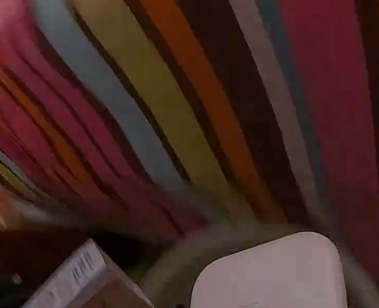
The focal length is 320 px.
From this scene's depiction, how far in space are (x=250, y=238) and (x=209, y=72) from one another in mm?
169

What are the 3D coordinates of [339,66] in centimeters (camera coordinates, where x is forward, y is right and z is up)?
(11.2, 5.5, 3.7)

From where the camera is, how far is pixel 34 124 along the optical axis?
0.838ft

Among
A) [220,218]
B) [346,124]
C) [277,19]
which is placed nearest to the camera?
[277,19]

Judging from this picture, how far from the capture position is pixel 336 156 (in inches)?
5.82

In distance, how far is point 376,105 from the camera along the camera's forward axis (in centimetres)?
11.6

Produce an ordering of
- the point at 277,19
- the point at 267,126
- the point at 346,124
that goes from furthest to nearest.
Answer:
1. the point at 267,126
2. the point at 346,124
3. the point at 277,19

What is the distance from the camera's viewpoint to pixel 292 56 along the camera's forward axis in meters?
0.120

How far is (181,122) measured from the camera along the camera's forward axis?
0.594 feet

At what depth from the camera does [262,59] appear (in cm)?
12.8

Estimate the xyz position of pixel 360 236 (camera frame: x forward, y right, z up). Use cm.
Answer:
(19.5, 11.7, -5.4)

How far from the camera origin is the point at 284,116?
0.145 m

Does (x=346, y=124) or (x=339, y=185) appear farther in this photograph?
(x=339, y=185)

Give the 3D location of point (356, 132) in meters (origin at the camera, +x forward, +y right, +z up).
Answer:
(0.131, 0.073, 0.013)

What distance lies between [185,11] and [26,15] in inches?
4.33

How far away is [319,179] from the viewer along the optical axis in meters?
0.167

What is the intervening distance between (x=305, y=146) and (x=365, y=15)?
76 mm

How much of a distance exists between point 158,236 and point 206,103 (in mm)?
234

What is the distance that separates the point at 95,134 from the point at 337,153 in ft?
0.533

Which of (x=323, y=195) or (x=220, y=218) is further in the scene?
(x=220, y=218)

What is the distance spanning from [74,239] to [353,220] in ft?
1.240

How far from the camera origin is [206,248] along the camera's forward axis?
0.284 metres

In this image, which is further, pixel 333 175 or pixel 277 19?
pixel 333 175
